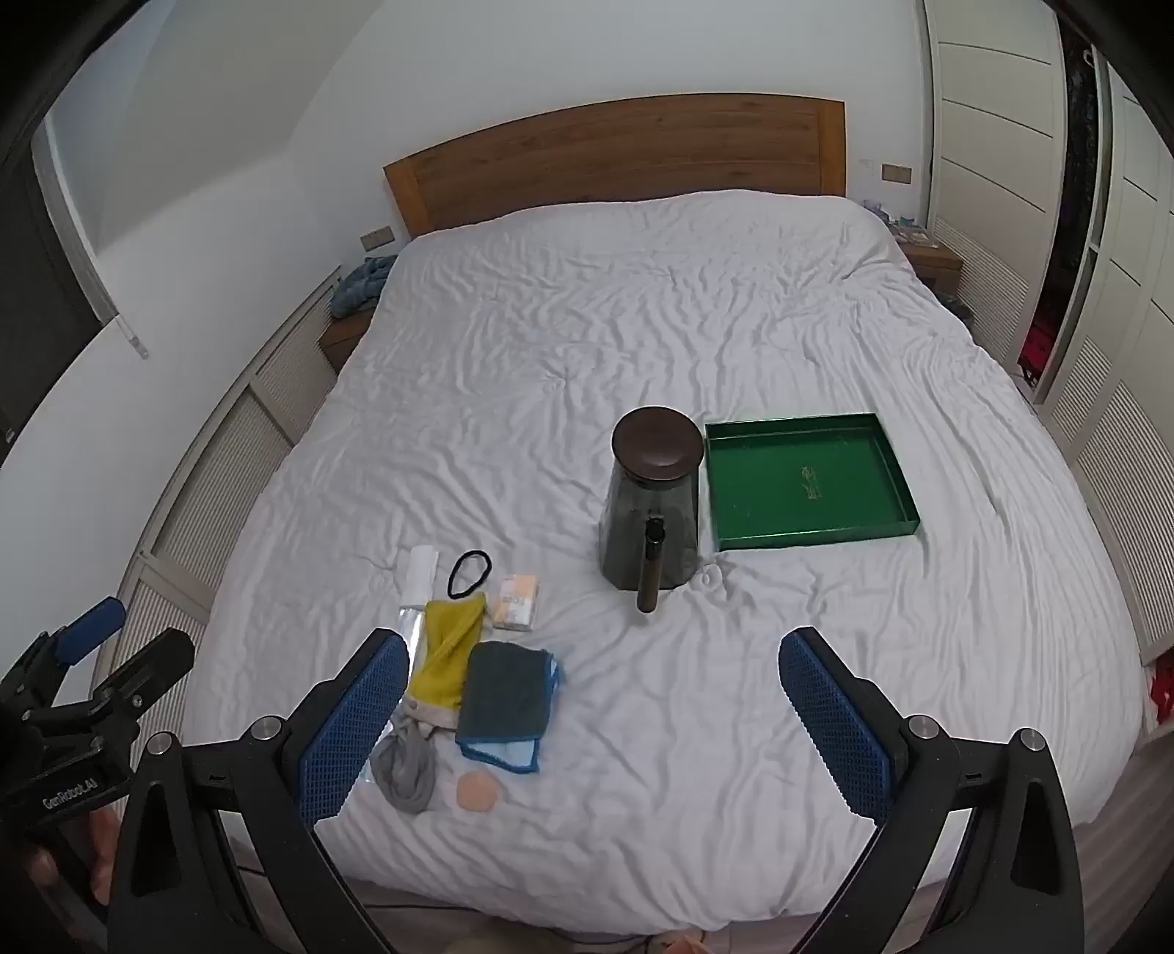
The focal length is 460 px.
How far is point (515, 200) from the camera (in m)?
1.49
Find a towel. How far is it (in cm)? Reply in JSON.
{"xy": [507, 705], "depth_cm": 47.8}
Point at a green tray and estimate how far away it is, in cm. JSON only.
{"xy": [808, 481], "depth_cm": 60.7}
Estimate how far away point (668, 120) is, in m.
1.20
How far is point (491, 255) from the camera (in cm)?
123.2
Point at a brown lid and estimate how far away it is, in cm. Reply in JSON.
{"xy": [658, 443], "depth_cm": 43.4}
